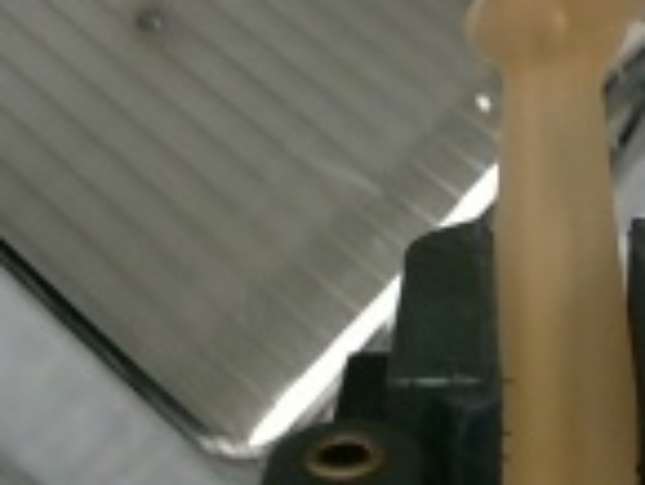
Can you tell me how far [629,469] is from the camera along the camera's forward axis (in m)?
0.085

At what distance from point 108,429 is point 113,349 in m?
0.019

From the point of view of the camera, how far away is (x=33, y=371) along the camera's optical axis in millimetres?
242

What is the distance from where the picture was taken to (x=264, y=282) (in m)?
0.246

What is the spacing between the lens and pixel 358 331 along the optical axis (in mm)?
238

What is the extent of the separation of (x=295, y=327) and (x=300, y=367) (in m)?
0.010

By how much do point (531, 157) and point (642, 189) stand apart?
0.181 meters

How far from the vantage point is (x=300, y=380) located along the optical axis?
234 millimetres

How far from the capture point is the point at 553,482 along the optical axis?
0.087m

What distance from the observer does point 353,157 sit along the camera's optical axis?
0.853 ft

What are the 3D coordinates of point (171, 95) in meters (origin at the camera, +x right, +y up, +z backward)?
(-0.040, 0.040, -0.272)

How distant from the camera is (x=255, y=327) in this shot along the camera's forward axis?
0.241m

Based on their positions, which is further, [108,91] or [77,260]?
[108,91]

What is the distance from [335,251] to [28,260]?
0.075 m

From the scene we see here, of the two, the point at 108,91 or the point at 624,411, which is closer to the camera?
the point at 624,411

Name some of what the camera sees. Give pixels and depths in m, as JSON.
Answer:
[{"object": "pale plastic spoon", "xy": [567, 371], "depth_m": 0.085}]

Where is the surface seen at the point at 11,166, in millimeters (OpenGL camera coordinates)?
(-79, 20, -265)
